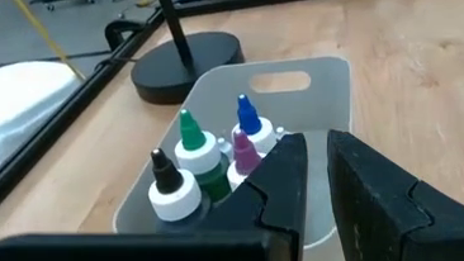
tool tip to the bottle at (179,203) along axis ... 9.2 centimeters.
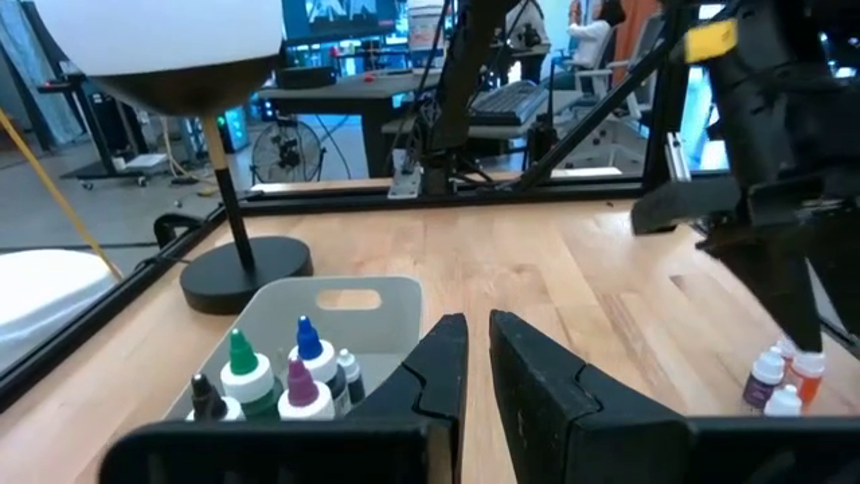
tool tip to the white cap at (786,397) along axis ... 13.9 centimeters.
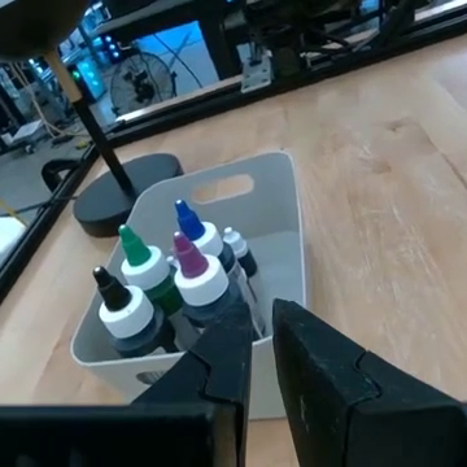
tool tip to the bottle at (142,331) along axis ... 10.6 centimeters.
